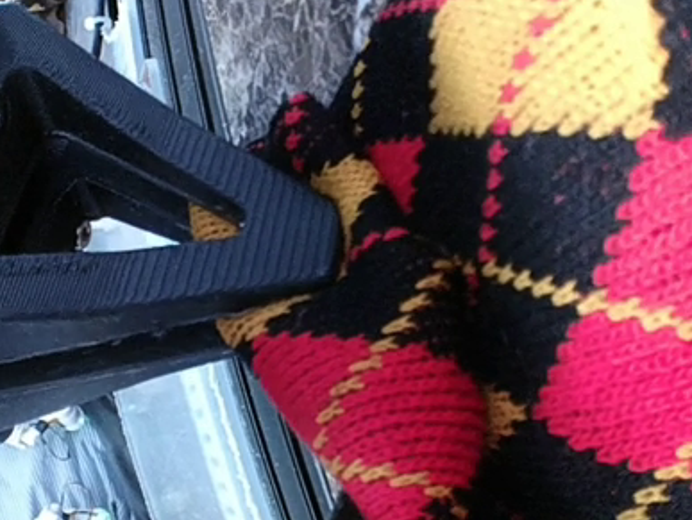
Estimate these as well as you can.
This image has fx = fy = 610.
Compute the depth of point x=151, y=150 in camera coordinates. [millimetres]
94 millimetres.

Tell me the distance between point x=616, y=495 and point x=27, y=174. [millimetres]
106 millimetres.

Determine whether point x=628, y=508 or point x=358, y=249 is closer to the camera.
Point x=628, y=508.

